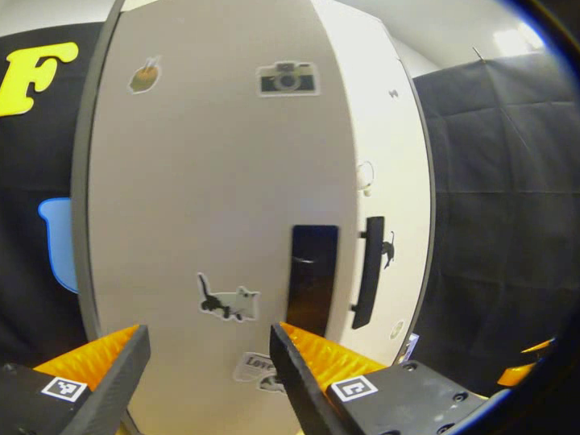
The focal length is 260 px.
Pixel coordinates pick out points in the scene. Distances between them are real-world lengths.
| the spot at pixel <9, 136>–the spot at pixel <6, 100> distance | 14.2 centimeters |
| distance from camera to the spot at pixel <21, 223> | 37.0 centimeters |
| distance camera to the spot at pixel <55, 366> | 5.7 centimeters |
| distance the spot at pixel <60, 279> to the spot at pixel <73, 51> | 77.8 centimeters |
